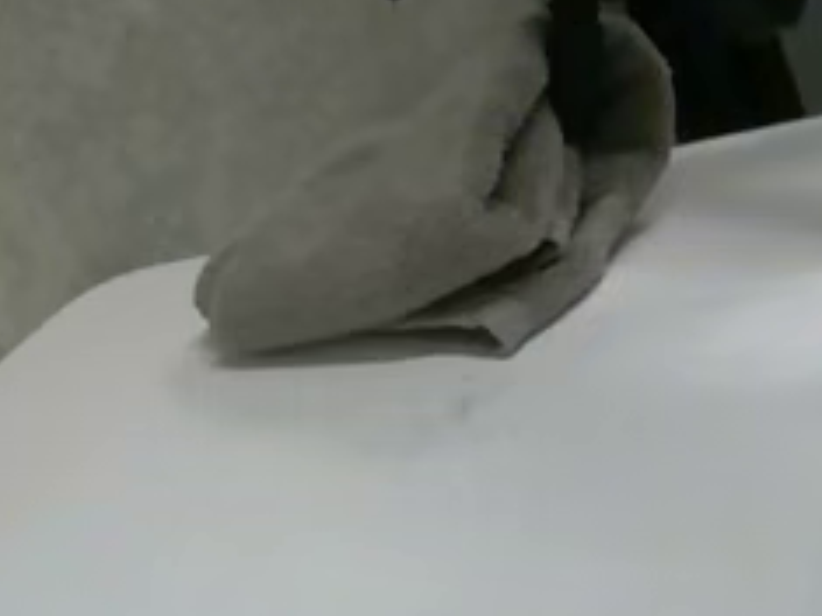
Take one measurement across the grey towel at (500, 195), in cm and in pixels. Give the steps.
True span ≈ 21.7 cm
Opposite edges: (298, 346), (665, 72)
Span in the image = sqrt((665 - 298)^2 + (346 - 72)^2) = 458 px
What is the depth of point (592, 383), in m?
0.524
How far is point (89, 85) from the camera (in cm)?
98.3
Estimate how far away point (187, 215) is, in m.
1.044
